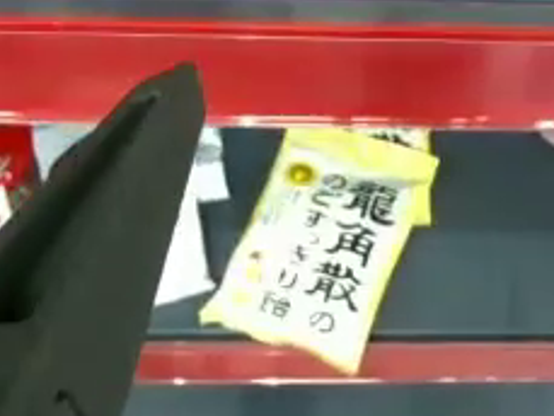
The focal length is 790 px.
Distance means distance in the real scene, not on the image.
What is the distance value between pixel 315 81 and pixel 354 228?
1.256ft

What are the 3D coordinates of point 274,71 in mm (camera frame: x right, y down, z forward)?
(0, -46, 275)

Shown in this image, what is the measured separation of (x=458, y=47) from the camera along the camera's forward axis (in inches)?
10.15

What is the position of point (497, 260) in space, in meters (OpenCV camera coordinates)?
(0.183, 0.045, 0.649)

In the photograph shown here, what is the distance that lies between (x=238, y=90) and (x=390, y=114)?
5.4 centimetres

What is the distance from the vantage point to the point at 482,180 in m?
0.68

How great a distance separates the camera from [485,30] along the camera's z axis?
10.04 inches

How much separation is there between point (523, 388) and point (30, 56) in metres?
0.84

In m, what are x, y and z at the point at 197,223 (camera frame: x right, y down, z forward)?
(-0.061, 0.012, 0.681)

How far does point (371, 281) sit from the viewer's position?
0.63 m

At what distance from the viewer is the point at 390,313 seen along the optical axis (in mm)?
643

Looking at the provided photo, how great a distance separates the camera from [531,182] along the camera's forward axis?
2.198 feet

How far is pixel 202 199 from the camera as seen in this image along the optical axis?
0.69 meters

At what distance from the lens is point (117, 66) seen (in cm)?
28.2

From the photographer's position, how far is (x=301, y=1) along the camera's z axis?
0.26 m
